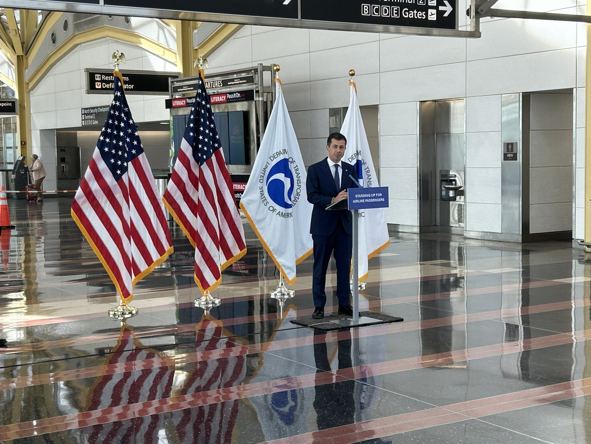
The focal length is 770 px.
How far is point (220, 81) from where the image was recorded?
20750 millimetres

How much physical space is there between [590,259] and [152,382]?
9.21 m

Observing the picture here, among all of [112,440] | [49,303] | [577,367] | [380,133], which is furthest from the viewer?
[380,133]

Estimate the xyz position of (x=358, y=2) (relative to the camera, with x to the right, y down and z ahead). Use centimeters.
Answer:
(78, -271, 949)

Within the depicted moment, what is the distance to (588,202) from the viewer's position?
14195mm

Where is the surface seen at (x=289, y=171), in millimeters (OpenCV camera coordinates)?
(-76, -669, 10250)

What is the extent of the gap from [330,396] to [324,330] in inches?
88.0

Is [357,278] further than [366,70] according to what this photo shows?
No

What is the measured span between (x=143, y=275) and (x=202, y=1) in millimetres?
3212

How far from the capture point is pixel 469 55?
651 inches

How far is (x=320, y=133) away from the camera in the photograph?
20453 millimetres

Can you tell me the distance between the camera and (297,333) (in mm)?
7902

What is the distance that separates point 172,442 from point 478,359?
307cm

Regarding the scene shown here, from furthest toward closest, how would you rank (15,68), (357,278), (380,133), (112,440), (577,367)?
(15,68) → (380,133) → (357,278) → (577,367) → (112,440)

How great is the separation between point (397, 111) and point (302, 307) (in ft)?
32.5

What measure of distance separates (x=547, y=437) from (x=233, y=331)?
3.98m

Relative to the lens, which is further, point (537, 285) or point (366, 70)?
point (366, 70)

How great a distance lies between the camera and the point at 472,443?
15.5 feet

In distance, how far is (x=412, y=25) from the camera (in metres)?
9.90

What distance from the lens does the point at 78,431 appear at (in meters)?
5.08

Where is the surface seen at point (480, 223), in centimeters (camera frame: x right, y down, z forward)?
(402, 4, 1659)

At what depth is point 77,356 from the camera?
7105 mm

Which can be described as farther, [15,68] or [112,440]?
[15,68]
